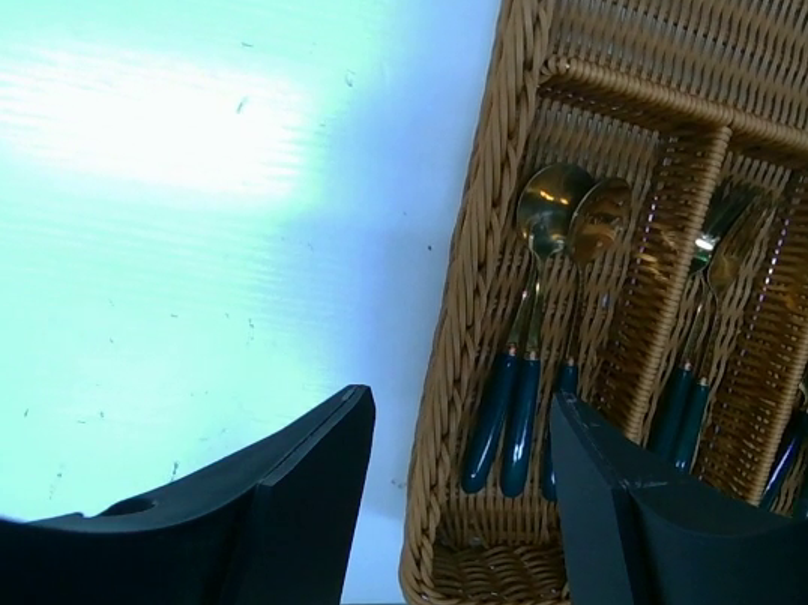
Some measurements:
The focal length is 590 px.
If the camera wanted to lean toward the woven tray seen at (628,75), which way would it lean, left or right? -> right
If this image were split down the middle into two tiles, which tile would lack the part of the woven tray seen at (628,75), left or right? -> left
